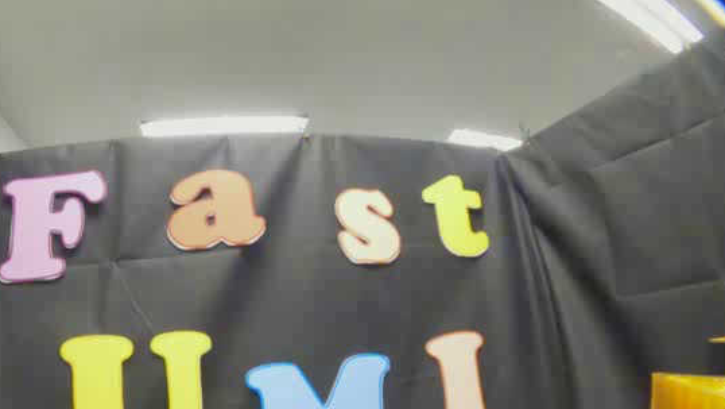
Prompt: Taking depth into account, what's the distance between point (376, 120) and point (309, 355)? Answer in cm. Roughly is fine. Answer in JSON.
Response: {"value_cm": 282}

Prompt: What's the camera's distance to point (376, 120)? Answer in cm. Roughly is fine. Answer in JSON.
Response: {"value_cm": 350}

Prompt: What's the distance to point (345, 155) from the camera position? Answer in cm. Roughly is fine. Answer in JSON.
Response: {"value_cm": 126}

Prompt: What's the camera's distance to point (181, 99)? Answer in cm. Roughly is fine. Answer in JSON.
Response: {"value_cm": 299}

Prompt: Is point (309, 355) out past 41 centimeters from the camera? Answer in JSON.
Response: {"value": true}

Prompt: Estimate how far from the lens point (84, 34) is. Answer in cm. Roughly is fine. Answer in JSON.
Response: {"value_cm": 219}

